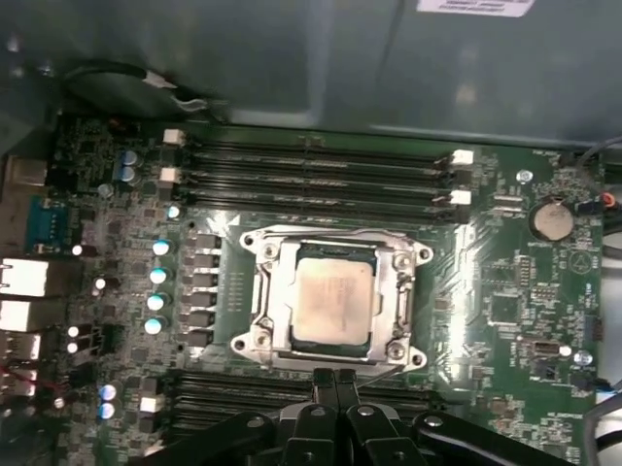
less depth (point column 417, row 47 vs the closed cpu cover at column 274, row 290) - Point column 417, row 47.
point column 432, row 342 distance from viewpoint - 203 millimeters.
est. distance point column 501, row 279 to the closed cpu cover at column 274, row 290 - 121 millimeters.
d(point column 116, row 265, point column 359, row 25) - 169 millimeters.
